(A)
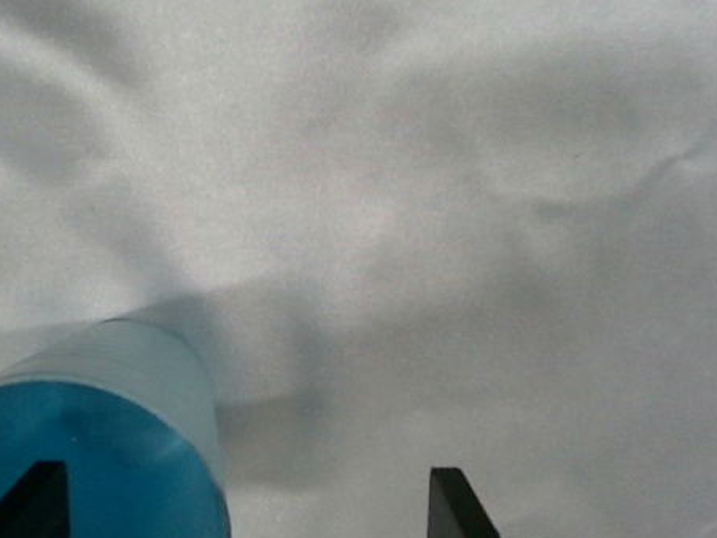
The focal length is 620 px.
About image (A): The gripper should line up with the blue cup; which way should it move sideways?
left
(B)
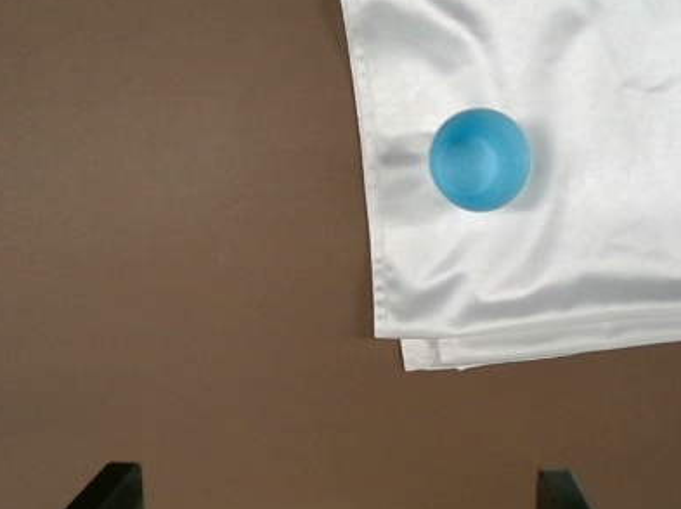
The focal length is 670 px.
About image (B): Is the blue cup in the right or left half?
right
